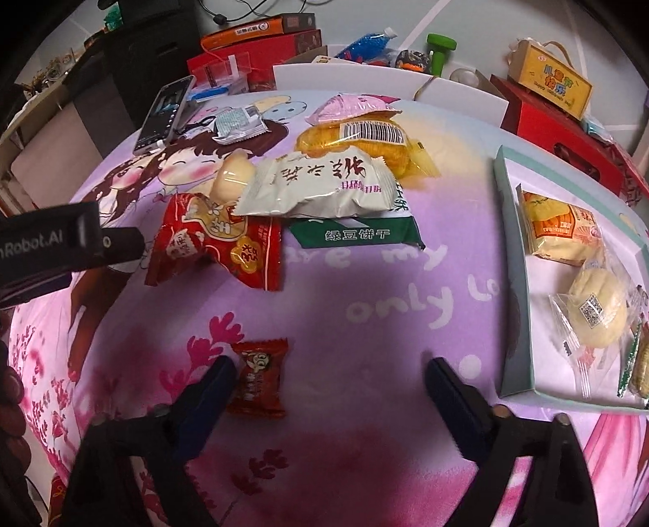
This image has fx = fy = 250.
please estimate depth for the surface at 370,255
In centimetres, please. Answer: About 15.2 cm.
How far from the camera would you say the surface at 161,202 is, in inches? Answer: About 7.8 in.
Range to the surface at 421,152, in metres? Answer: About 0.166 m.
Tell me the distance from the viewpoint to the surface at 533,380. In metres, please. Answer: About 0.075 m.
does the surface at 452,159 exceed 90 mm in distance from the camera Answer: Yes.
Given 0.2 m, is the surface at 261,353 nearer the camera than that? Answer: Yes.
